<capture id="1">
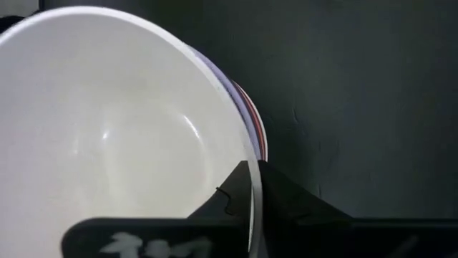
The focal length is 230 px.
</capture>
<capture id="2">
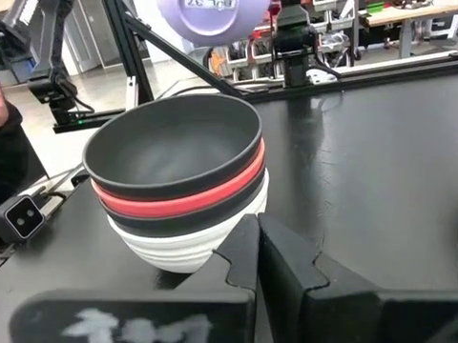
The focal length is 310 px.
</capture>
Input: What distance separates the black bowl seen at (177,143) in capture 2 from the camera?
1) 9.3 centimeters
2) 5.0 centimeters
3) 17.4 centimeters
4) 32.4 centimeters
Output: 4
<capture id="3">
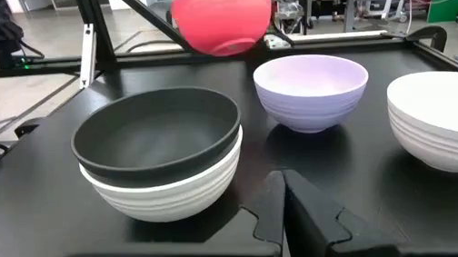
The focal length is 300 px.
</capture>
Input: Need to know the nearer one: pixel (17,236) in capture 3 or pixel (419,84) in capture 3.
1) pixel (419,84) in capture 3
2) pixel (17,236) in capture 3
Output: 2
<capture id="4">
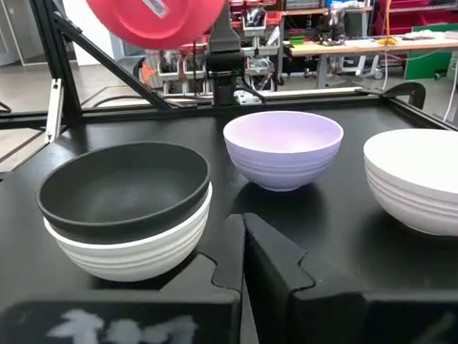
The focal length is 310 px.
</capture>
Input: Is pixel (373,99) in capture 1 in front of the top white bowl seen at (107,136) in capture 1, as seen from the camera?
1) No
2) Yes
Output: 1
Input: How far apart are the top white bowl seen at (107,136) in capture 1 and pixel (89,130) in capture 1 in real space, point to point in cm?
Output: 1.2 centimeters.
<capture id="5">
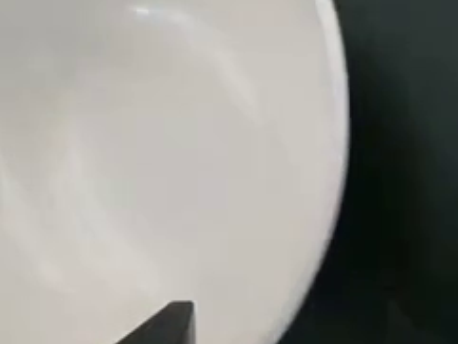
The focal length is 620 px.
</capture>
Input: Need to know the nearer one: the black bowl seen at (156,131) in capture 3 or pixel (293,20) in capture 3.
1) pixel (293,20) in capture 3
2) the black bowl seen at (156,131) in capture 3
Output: 2
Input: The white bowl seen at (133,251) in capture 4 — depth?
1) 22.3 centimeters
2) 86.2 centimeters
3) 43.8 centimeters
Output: 1
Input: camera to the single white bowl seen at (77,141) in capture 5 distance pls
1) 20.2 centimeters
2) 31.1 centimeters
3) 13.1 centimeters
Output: 1
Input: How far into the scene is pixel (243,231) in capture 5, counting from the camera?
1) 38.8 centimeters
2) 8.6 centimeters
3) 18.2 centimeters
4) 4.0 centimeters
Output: 3
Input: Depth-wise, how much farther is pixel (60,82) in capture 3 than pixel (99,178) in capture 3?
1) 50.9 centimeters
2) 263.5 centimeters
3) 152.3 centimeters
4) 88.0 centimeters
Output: 2
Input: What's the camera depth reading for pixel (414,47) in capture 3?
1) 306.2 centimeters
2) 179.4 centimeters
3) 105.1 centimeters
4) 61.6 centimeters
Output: 4
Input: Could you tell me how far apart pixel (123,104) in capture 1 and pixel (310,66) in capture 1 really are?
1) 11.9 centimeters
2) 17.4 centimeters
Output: 2
